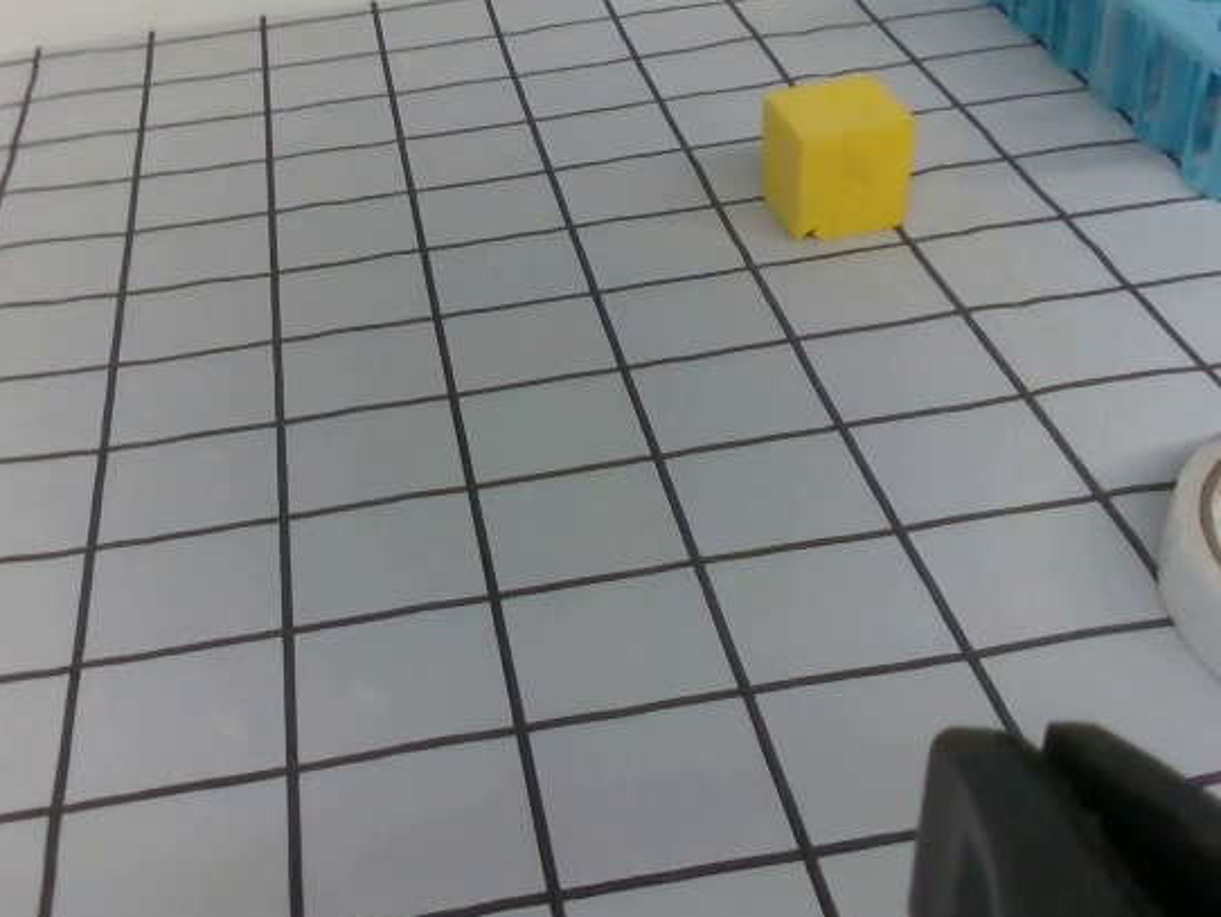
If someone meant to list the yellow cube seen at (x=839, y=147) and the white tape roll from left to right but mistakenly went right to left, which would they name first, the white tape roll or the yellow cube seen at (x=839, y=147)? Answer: the white tape roll
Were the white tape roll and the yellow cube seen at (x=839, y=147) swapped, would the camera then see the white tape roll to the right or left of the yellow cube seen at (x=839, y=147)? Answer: left
